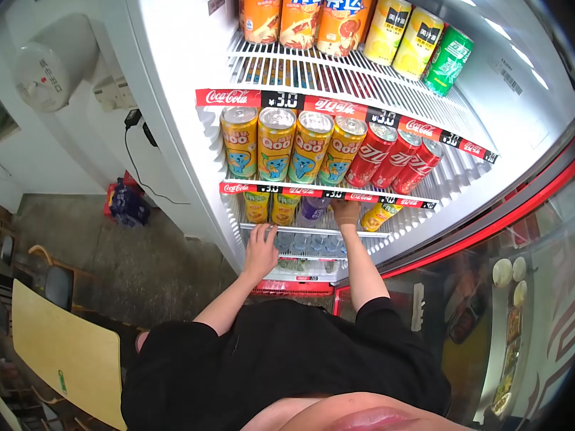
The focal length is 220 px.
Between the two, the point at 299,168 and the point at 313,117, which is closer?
the point at 313,117

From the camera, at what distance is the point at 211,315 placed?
440 millimetres

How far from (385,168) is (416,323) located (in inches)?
17.64

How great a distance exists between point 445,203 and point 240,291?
0.552 m

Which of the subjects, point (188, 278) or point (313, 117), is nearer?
point (313, 117)

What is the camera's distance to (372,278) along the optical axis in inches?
19.16

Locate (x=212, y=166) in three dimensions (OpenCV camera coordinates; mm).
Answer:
(-119, -79, 335)

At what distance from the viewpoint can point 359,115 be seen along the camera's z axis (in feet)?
0.781

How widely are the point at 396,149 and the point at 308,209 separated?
0.935ft

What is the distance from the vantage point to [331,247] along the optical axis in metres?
0.905

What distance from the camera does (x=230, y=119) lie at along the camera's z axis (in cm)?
29.6

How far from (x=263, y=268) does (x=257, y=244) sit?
6.9 centimetres

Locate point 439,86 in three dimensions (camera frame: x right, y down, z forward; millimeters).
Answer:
(286, -231, 281)

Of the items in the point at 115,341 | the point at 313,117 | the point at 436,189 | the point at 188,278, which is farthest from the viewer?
the point at 188,278

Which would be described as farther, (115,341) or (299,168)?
(115,341)

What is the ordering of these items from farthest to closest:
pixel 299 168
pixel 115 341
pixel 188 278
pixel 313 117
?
pixel 188 278 → pixel 115 341 → pixel 299 168 → pixel 313 117

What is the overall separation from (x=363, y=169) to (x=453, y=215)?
0.895ft

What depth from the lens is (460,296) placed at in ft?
4.003

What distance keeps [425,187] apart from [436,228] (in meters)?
0.113

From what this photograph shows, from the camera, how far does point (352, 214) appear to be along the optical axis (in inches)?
23.91

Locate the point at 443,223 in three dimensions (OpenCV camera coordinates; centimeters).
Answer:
(39.9, 2.0, 45.8)

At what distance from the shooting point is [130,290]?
4.462 feet

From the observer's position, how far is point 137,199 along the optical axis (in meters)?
1.373
